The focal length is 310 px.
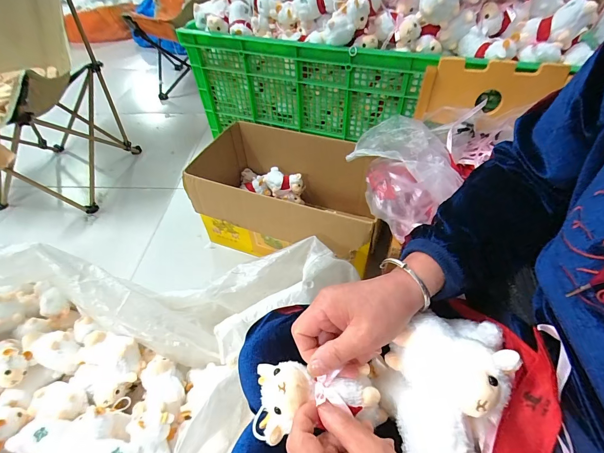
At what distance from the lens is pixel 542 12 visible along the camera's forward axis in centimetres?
65.2

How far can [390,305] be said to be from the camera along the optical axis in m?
0.279

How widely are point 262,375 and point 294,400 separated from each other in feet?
0.178

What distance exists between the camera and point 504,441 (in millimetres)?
260

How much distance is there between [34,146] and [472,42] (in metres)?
1.554

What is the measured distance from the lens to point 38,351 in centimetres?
60.0

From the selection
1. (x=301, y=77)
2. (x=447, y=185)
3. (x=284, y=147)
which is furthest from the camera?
(x=284, y=147)

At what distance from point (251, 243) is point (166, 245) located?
1.132 feet

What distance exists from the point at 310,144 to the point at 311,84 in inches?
6.57

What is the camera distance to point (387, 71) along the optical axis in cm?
72.4

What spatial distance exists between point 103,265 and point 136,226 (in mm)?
174

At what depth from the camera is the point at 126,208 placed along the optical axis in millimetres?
1149

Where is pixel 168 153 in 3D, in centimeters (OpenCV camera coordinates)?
(-59.4, -32.4, 137.0)

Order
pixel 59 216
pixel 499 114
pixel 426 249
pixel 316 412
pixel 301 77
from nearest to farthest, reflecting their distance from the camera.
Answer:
pixel 316 412
pixel 426 249
pixel 499 114
pixel 301 77
pixel 59 216

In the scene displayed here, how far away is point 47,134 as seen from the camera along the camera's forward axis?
128.0 centimetres

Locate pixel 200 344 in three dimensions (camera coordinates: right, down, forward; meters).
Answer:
(-0.206, 0.239, 0.625)

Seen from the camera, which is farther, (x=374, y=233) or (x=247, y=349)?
(x=374, y=233)

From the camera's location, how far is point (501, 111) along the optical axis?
640 mm

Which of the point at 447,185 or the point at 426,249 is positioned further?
the point at 447,185

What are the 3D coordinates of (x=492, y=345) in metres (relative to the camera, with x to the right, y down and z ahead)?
(0.185, 0.115, 0.298)

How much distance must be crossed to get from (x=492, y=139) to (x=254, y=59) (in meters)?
0.614

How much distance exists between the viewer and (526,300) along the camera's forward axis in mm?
328

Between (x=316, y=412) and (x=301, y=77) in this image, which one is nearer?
(x=316, y=412)
